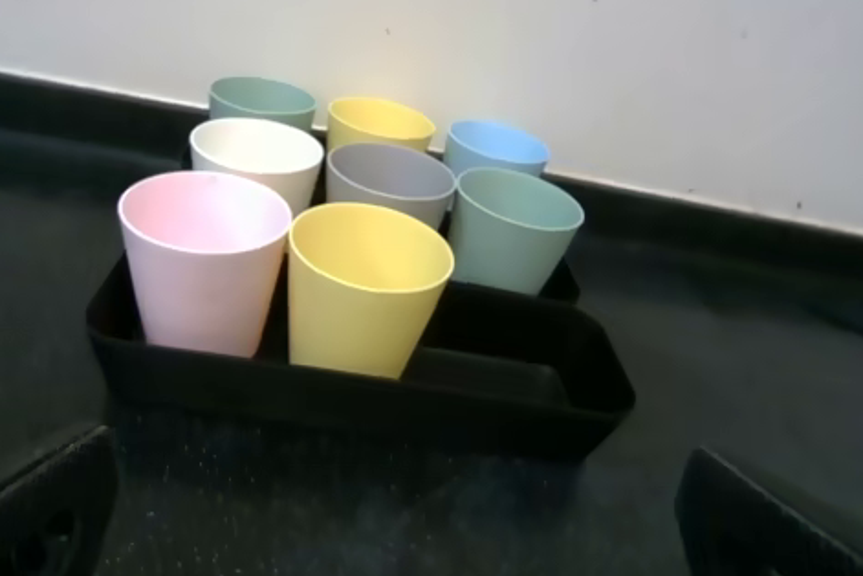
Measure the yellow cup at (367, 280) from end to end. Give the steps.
True span ≈ 8.1 cm
Endpoints: (355, 370), (377, 209)
Apparent span = √((377 - 355)² + (370 - 209)²) = 162 px
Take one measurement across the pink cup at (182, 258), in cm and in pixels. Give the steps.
True span ≈ 6.4 cm
Endpoints: (127, 251), (277, 271)
Apparent span = √((277 - 127)² + (271 - 251)²) = 151 px
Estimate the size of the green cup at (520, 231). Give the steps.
True span ≈ 6.6 cm
Endpoints: (452, 219), (569, 241)
Apparent span = √((569 - 452)² + (241 - 219)²) = 119 px
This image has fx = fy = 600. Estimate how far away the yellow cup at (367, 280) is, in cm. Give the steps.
Depth = focal length × true span / apparent span = 600 × 8.1 / 162 = 30.0 cm
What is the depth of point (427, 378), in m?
0.33
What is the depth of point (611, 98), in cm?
46.3
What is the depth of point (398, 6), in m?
0.43
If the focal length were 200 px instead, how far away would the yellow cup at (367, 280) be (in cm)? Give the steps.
Depth = focal length × true span / apparent span = 200 × 8.1 / 162 = 10.0 cm
